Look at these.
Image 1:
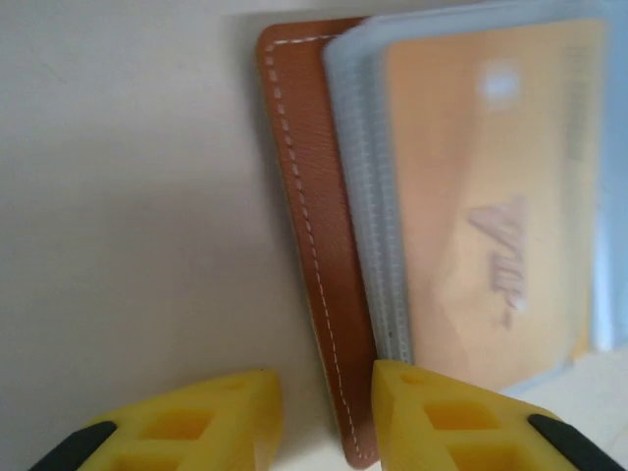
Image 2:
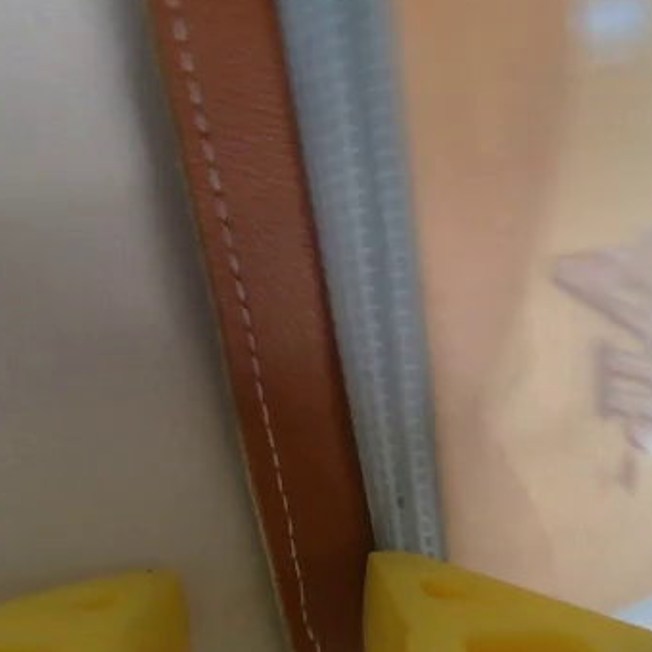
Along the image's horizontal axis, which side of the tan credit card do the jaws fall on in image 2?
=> Left.
